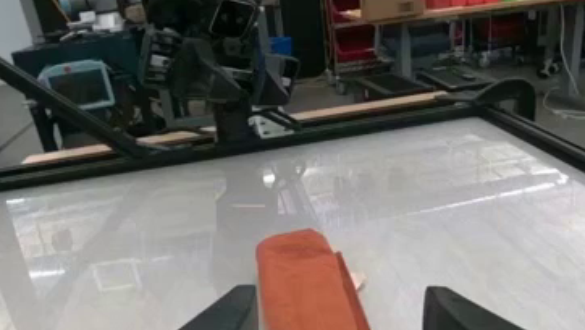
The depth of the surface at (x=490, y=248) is 45.0 cm.
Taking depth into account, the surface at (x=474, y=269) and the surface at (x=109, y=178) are 51.8 cm apart.
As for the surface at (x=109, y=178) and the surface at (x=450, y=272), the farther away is the surface at (x=109, y=178).
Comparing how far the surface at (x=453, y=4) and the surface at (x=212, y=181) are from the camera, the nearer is the surface at (x=212, y=181).
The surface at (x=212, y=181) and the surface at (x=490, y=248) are 36.1 cm apart.
